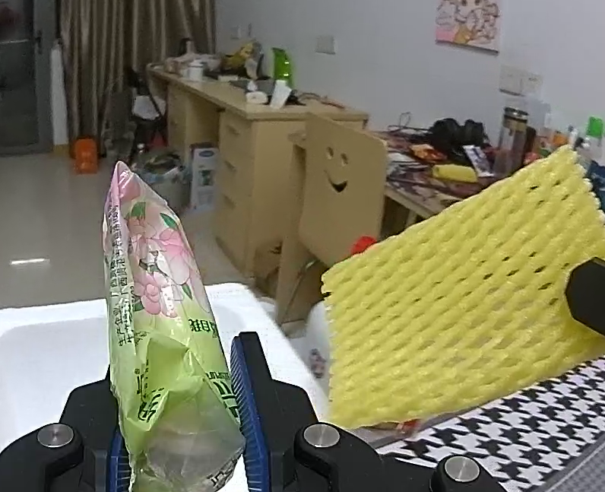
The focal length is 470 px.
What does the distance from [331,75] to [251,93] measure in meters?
0.489

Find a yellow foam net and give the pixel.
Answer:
(464, 296)

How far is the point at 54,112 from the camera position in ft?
10.518

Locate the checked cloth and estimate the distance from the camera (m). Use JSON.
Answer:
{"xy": [555, 417], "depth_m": 0.448}

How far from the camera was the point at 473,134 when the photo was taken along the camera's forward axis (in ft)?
4.450

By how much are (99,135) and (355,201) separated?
2.741 metres

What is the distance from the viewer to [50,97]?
316.0 centimetres

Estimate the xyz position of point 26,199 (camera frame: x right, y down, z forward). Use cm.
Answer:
(-166.8, -28.0, 249.5)

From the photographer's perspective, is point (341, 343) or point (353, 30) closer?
point (341, 343)

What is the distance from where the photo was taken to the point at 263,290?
2.021 meters

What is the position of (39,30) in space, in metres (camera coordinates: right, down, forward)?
(-1.956, -1.689, 2.920)

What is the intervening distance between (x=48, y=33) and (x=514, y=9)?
3.267 metres

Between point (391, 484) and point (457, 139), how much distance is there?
1.390 m

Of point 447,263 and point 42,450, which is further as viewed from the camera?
point 447,263

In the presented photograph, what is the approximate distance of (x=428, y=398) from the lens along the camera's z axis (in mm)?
146

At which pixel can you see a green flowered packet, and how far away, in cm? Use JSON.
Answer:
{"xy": [159, 327], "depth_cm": 9.0}

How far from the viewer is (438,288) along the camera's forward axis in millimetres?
159

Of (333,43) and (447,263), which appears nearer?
(447,263)

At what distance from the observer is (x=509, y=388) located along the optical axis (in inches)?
5.51

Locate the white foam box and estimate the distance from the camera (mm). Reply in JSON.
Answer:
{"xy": [23, 343], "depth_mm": 225}

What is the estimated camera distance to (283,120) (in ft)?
5.848
